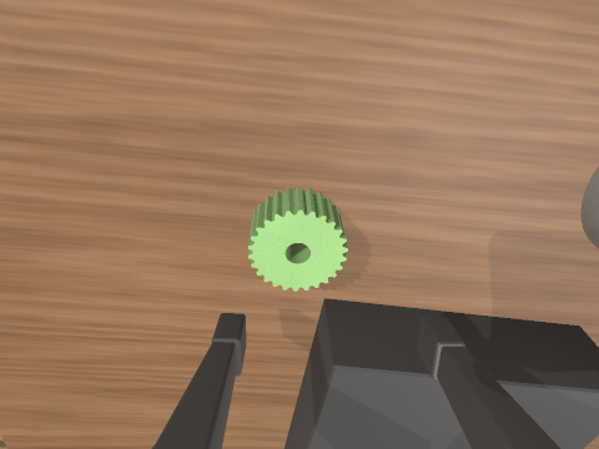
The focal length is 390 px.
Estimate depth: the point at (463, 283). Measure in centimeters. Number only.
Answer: 15.2
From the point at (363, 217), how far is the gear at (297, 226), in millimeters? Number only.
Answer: 29
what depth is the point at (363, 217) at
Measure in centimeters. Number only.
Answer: 13.5
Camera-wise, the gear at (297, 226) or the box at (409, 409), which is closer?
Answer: gear
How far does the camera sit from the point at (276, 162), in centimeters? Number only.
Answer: 12.3
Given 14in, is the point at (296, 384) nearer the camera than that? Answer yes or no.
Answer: yes
